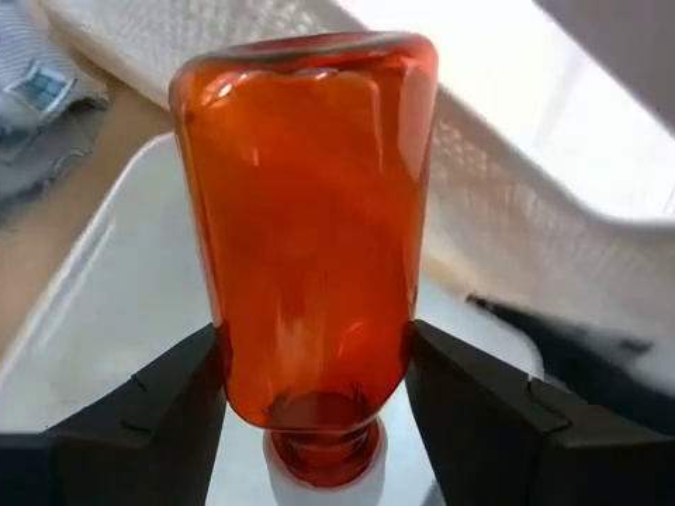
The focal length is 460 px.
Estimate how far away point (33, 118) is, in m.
0.158
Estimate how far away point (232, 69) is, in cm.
7.1
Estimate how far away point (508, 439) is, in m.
0.065
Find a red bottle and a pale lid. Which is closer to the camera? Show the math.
Red bottle: at (307, 211), depth ≈ 7.8 cm
Pale lid: at (104, 338), depth ≈ 22.3 cm
Comparison: 7.8 < 22.3
Closer to the camera: red bottle
